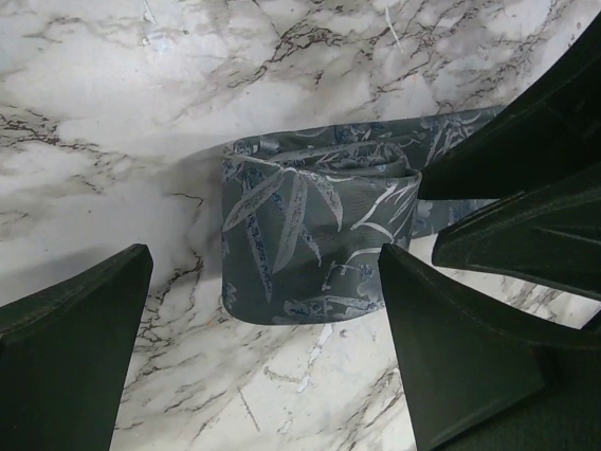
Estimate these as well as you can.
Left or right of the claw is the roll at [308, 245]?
right

